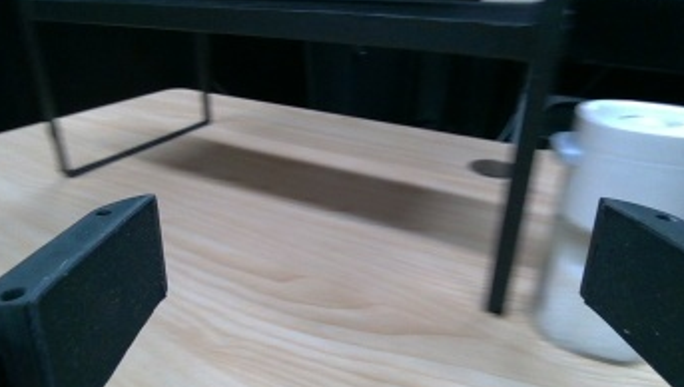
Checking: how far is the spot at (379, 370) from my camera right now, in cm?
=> 24.9 centimetres.
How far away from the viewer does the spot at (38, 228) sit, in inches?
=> 14.6 inches.
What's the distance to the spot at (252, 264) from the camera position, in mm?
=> 334 millimetres.
